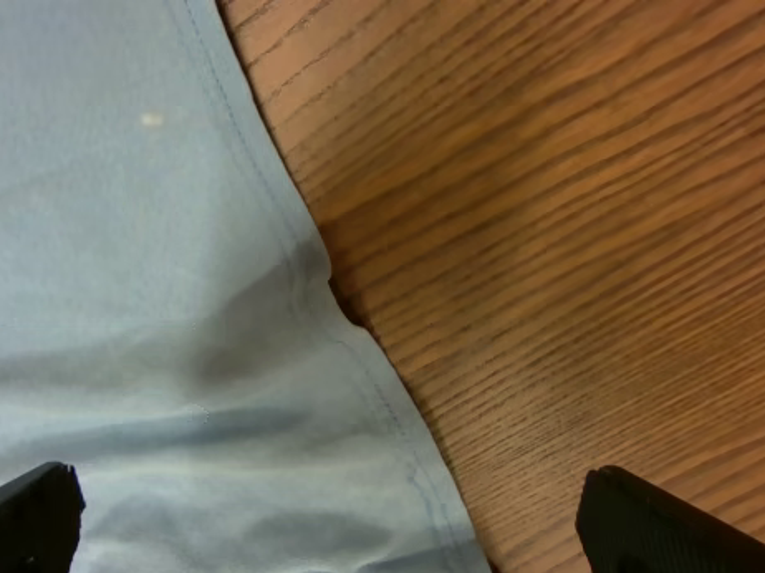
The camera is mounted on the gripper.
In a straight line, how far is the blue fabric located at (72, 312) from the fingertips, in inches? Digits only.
6

